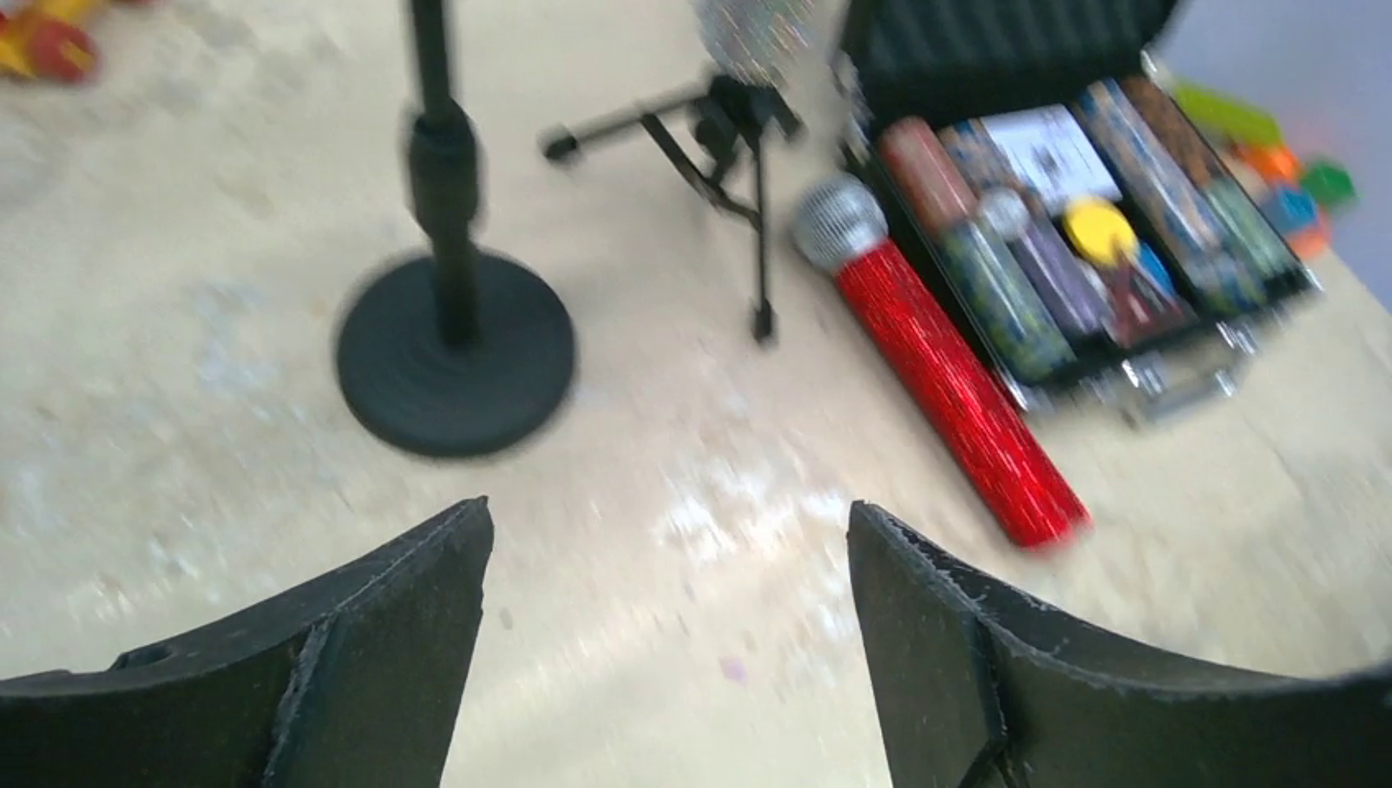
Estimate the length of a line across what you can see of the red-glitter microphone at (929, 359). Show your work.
Actual span ≈ 22.2 cm
Edges: (815, 191), (1053, 543)
Span in pixels = √((1053 - 815)² + (543 - 191)²) = 425 px
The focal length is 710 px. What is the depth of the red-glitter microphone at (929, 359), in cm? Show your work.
Distance = focal length × actual span / span in pixels = 710 × 22.2 / 425 = 37.1 cm
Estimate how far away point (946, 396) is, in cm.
37.1
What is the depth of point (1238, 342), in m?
0.45
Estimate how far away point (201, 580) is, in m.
0.27
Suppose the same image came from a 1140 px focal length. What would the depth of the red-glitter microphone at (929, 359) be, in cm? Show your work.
Distance = focal length × actual span / span in pixels = 1140 × 22.2 / 425 = 59.5 cm
